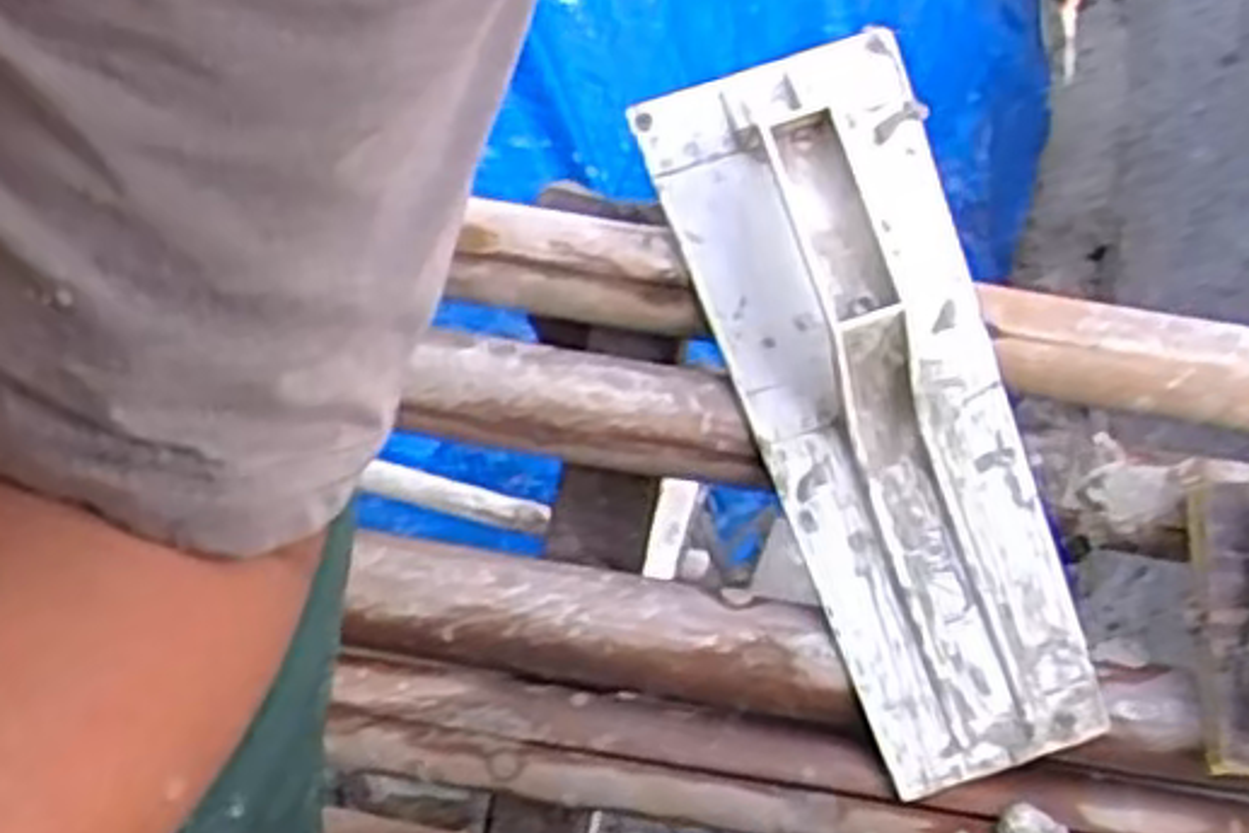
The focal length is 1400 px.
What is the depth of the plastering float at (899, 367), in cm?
53.5
